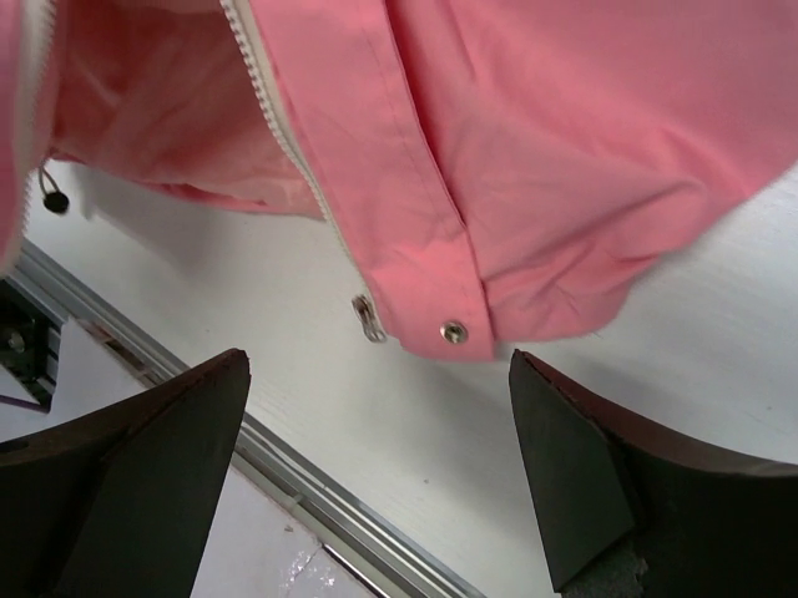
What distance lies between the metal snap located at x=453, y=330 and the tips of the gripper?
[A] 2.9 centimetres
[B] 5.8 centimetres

B

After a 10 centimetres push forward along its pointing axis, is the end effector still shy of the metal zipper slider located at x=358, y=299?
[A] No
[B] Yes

A

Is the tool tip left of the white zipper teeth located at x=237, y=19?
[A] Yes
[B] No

B

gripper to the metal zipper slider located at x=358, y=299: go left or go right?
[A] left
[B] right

A

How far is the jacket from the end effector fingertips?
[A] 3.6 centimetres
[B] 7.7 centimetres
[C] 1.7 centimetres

B

